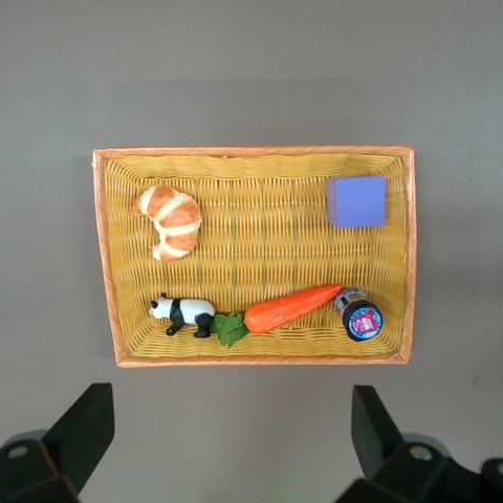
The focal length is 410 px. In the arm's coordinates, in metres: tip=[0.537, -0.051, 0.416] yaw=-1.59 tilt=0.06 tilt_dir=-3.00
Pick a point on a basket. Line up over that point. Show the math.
Basket: pixel (269, 243)
Spot straight below the gripper: (248, 257)
Offset right in the image ≈ 0.031 m
Offset up in the image ≈ 0.019 m
Image right, in the arm's axes = (cos(yaw), sin(yaw)) = (cos(-1.59), sin(-1.59)) = (-0.019, -1.000)
Image up, in the arm's axes = (-sin(yaw), cos(yaw)) = (1.000, -0.019)
Move = offset right × image right + offset up × image up = 0.031 × (-0.019, -1.000) + 0.019 × (1.000, -0.019) = (0.018, -0.031) m
Goal = tip + move = (0.537, -0.051) + (0.018, -0.031) = (0.555, -0.082) m
Distance to move = √(0.018² + (-0.031)²) = 0.036 m
Already lined up (within 0.02 m)? 0.036 ≥ 0.02, so no
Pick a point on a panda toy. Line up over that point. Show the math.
Panda toy: pixel (193, 311)
Spot straight below the gripper: (248, 257)
Offset right in the image ≈ -0.077 m
Offset up in the image ≈ -0.069 m
Image right, in the arm's axes = (cos(yaw), sin(yaw)) = (cos(-1.59), sin(-1.59)) = (-0.019, -1.000)
Image up, in the arm's axes = (-sin(yaw), cos(yaw)) = (1.000, -0.019)
Move = offset right × image right + offset up × image up = -0.077 × (-0.019, -1.000) + (-0.069) × (1.000, -0.019) = (-0.068, 0.078) m
Goal = tip + move = (0.537, -0.051) + (-0.068, 0.078) = (0.469, 0.027) m
Distance to move = √((-0.068)² + 0.078²) = 0.103 m
Already lined up (within 0.02 m)? 0.103 ≥ 0.02, so no
